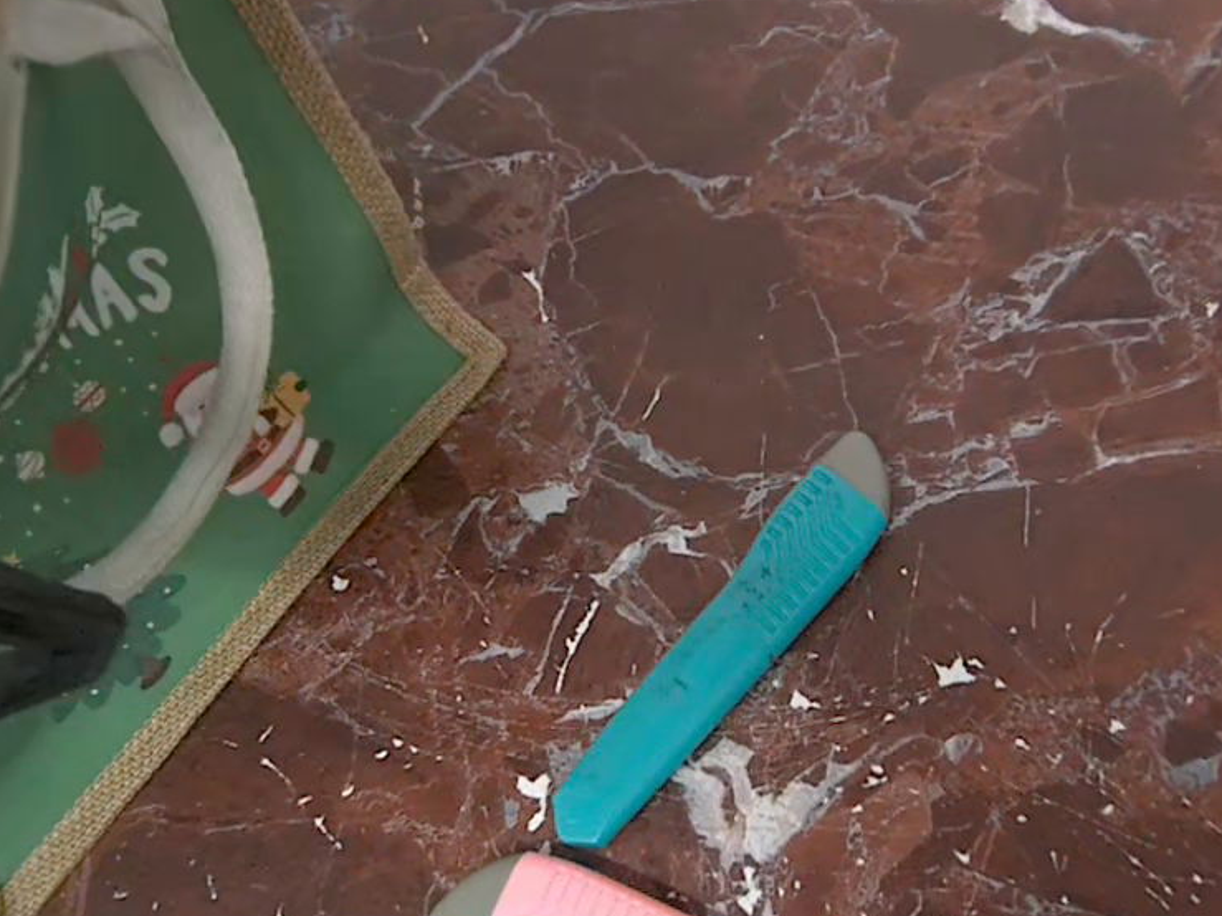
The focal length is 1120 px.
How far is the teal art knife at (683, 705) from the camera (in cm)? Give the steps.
True size ≈ 15.3 cm
Opposite edges: (573, 844), (880, 460)
Size in the image = √((880 − 573)² + (844 − 460)²) = 492 px
Distance = focal length × true size / size in the image = 1120 × 15.3 / 492 = 34.8 cm
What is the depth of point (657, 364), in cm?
42.7
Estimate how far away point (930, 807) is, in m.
0.341
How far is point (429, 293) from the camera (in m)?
0.422
